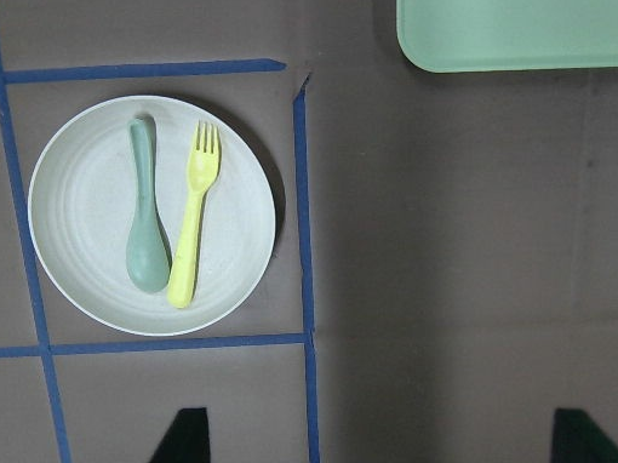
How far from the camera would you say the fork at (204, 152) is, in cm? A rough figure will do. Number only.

45

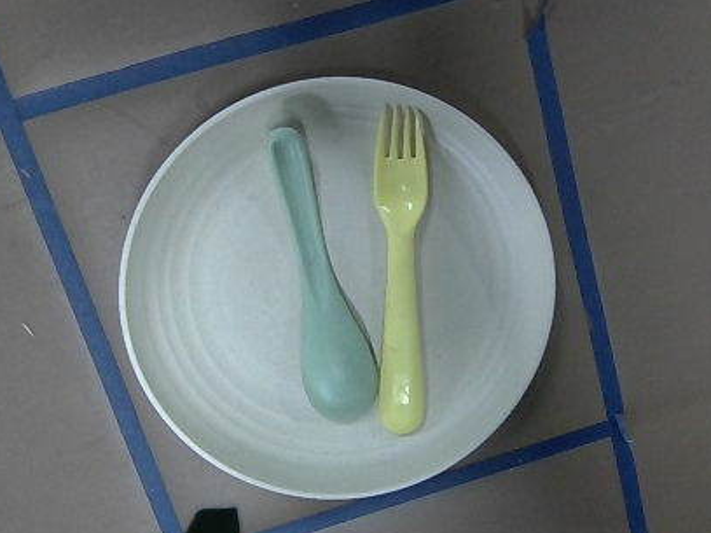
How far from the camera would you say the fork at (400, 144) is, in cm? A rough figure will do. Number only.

35

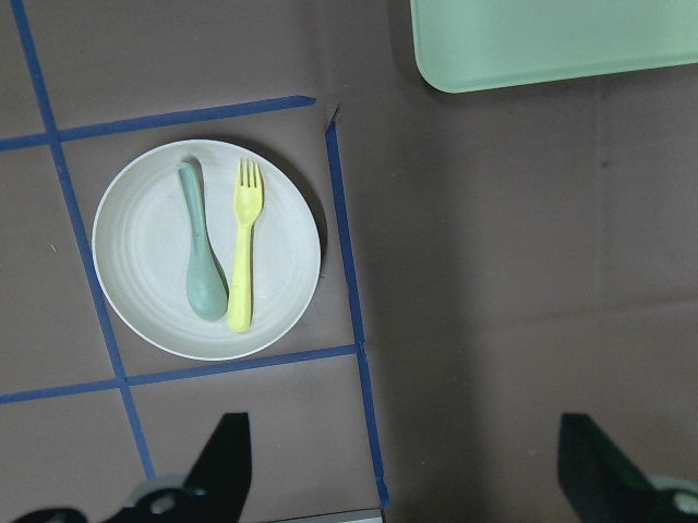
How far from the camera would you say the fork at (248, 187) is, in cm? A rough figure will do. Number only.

44

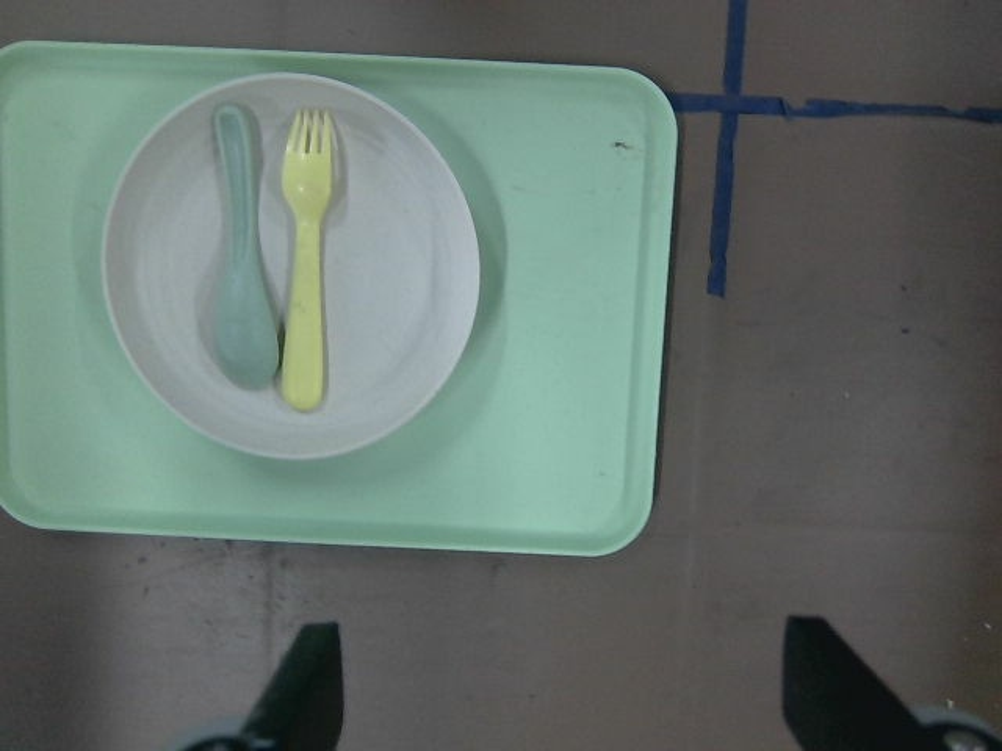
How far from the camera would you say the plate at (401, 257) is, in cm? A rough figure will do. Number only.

40

